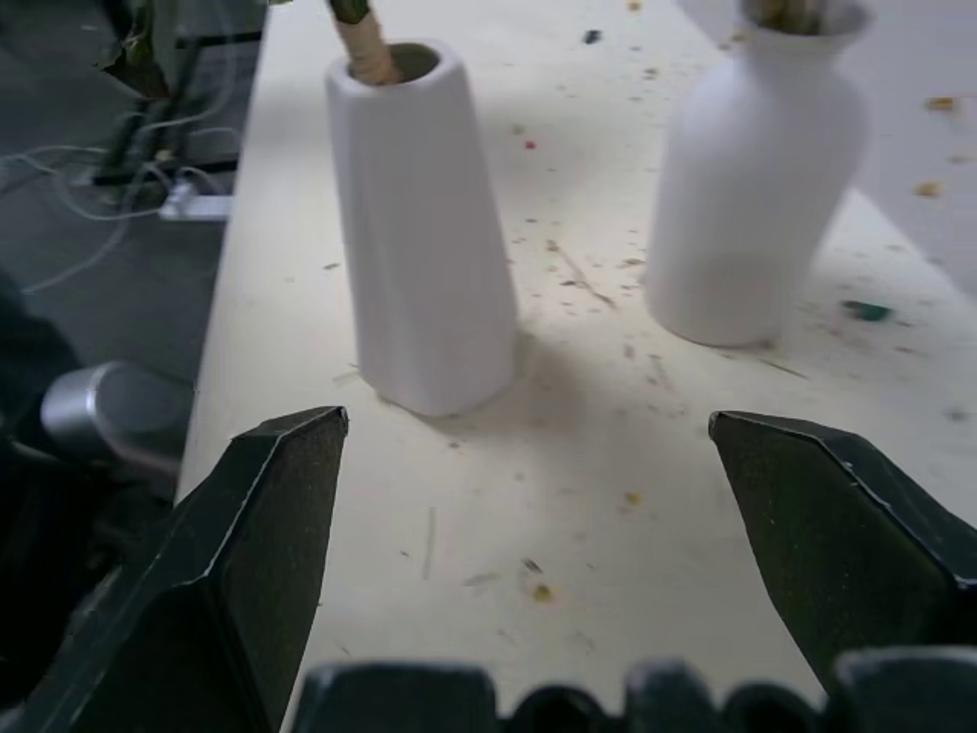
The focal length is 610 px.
Width-wise, the taller vase at 420,229 comes in at 54 millimetres.
The maximum extent of the taller vase at 420,229 is roughly 134 millimetres.
The camera depth at the taller vase at 420,229 is 191 millimetres.
